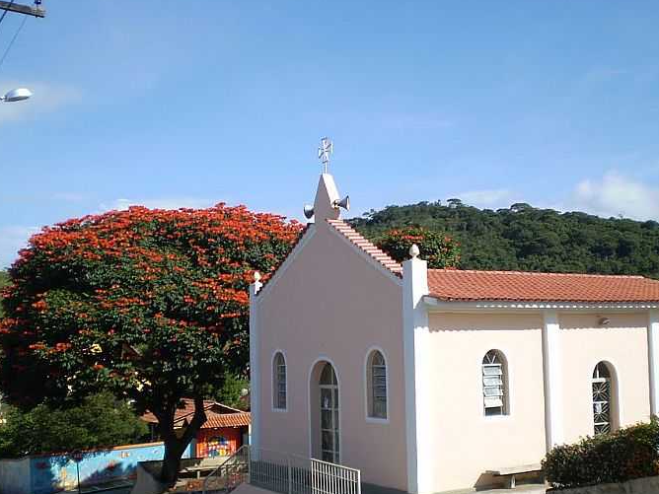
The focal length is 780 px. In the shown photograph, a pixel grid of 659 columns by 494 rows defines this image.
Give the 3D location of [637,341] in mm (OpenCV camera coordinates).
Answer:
(6939, 2131, 17337)

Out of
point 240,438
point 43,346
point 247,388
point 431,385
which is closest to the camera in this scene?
point 431,385

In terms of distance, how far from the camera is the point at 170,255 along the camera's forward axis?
2230cm

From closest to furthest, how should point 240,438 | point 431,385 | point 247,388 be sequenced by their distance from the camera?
point 431,385 → point 240,438 → point 247,388

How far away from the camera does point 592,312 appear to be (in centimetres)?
1659

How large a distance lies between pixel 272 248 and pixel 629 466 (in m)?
13.7

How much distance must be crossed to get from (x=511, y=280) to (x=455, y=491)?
5.11 metres

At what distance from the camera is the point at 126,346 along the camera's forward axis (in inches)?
848

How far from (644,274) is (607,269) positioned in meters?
1.88

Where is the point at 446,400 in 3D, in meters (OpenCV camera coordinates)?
(2.23, 2.93, 14.75)

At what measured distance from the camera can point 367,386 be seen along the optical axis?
15896 millimetres

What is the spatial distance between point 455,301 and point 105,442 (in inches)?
958

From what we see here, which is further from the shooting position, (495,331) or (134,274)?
(134,274)

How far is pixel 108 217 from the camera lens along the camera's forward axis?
2315 centimetres

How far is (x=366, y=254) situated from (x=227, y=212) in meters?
8.78

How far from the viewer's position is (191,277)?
21.9 metres

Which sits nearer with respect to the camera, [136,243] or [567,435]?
[567,435]

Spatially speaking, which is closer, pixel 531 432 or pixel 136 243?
pixel 531 432

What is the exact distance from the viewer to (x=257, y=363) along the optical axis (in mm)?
20019

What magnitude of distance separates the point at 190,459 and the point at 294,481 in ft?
57.6

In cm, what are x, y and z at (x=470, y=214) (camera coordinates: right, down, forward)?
(1085, -251, 6003)

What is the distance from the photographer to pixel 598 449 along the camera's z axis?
488 inches

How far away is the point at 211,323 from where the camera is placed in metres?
21.6
